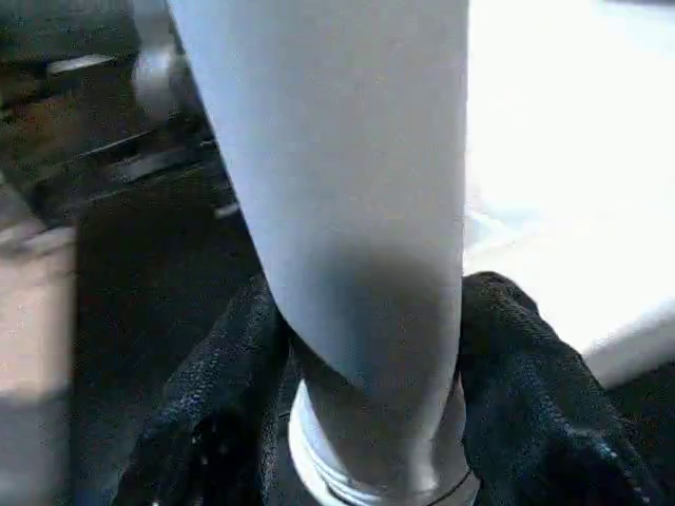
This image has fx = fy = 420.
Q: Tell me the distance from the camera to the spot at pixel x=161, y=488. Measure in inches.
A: Its depth is about 2 inches.
